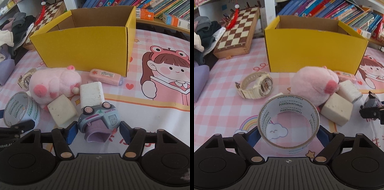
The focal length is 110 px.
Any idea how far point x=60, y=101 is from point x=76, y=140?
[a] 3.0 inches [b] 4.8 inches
[a] 3.0 inches
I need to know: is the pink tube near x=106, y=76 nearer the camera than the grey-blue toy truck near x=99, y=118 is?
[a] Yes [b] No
[b] No
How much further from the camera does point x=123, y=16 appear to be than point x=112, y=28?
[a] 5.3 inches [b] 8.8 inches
[a] 5.3 inches
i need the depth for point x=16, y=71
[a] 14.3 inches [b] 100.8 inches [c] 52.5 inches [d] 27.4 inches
[a] 14.3 inches
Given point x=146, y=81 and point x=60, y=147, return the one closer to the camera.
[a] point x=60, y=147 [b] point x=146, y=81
[a] point x=60, y=147
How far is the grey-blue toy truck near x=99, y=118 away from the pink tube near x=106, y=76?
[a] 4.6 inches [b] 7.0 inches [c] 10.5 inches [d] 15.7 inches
[a] 4.6 inches
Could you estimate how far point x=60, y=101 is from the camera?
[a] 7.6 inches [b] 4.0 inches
[a] 7.6 inches
